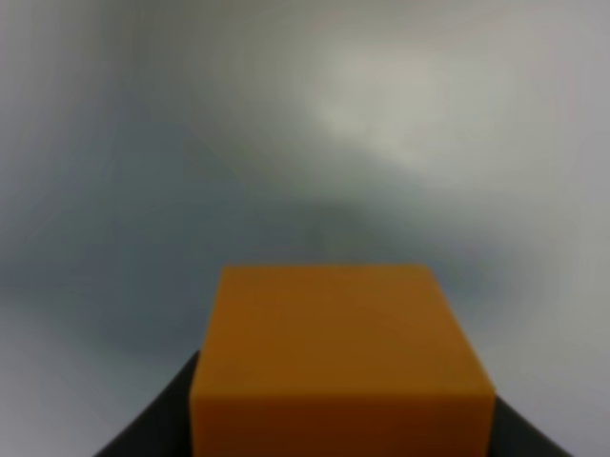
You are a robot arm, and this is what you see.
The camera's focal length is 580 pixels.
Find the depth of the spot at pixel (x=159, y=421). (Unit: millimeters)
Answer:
It's about 84 mm away.
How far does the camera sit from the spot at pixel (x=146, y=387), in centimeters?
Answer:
Roughly 15.6 cm from the viewpoint.
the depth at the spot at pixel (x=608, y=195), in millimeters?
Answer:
About 135 mm.
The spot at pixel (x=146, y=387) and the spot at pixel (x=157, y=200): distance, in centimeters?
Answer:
Approximately 5.2 cm.
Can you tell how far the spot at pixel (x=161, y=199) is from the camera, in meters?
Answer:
Roughly 0.141 m from the viewpoint.
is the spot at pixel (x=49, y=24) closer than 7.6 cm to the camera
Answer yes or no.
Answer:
no
